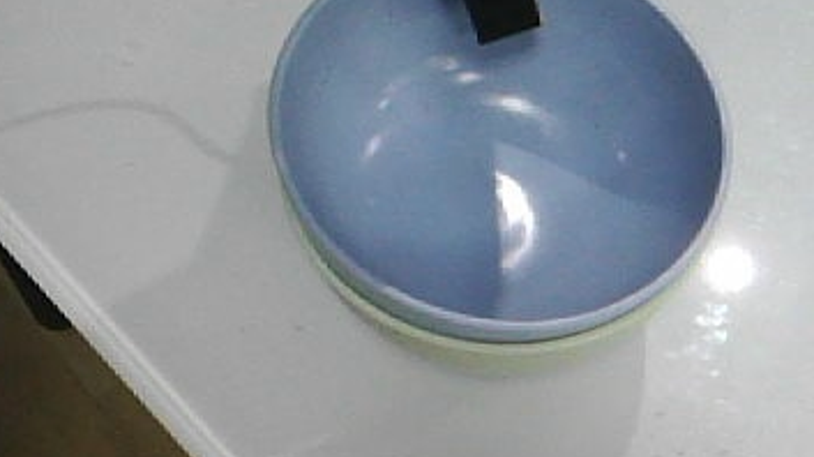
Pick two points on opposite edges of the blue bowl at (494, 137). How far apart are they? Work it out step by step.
Physical size ≈ 13.2 cm
Edges: (273, 148), (723, 140)
Apparent size = √((723 − 273)² + (148 − 140)²) = 450 px
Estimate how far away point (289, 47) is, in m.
0.33
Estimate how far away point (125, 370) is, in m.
0.37
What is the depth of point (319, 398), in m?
0.37
